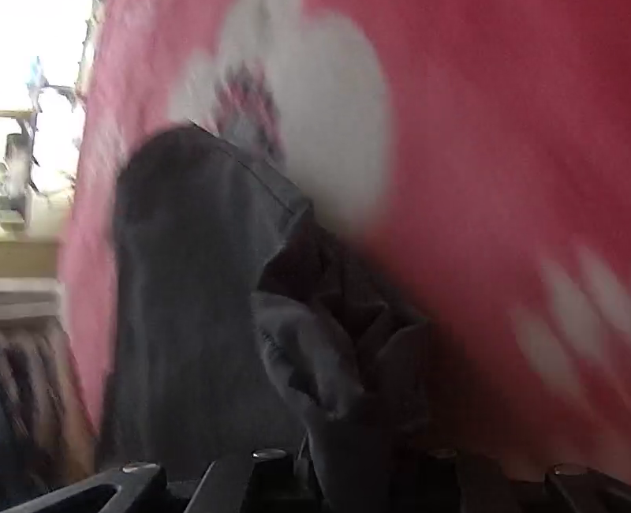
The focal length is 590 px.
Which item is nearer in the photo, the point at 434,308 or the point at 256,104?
the point at 434,308

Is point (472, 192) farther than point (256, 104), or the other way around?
point (256, 104)

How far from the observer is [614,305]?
12.6cm

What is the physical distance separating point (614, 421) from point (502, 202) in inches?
2.67

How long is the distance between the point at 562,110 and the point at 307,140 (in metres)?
0.129

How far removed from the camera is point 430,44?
0.616ft

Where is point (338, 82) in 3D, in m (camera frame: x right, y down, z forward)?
(0.009, -0.071, 0.233)

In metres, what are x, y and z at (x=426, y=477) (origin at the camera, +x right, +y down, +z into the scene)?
(0.019, 0.038, 0.095)

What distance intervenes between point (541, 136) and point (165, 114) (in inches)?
13.51

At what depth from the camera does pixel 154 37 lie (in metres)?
0.491

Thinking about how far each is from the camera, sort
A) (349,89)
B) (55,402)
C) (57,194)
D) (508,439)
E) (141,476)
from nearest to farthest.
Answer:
(141,476) < (508,439) < (349,89) < (55,402) < (57,194)

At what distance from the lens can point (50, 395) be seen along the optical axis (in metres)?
0.644

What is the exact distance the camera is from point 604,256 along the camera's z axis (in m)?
0.129

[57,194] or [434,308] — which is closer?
[434,308]

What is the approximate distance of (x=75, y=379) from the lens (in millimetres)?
682

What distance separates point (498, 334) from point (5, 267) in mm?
2054

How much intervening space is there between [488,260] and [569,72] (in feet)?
0.189

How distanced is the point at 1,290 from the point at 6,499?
1.321m

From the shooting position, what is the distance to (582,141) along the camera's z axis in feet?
0.451

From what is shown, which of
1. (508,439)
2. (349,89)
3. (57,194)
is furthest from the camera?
(57,194)

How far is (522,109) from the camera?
154 millimetres

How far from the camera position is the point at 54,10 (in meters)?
2.803

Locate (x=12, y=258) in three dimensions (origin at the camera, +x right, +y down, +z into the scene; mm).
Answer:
(-1085, -6, 1914)
